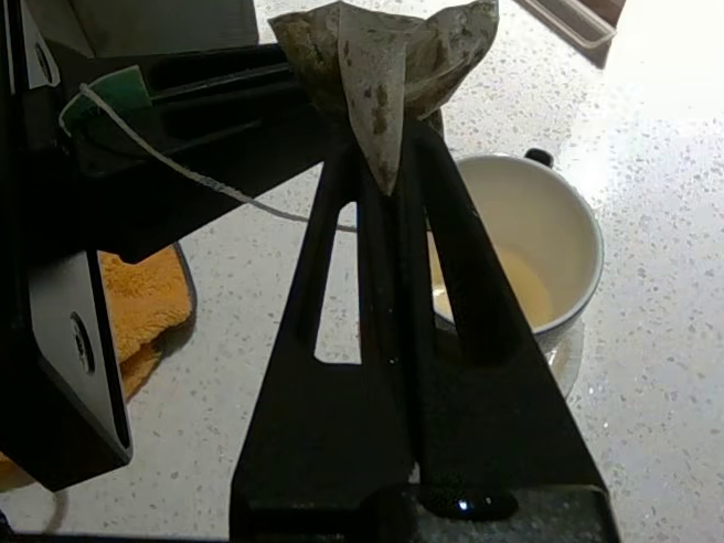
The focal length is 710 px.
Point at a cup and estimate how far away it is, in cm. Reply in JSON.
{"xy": [538, 216], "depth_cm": 34.1}
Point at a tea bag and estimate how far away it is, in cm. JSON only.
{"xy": [381, 65], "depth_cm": 11.1}
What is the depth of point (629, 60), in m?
0.486
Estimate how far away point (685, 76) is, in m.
0.473
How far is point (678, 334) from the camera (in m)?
0.377
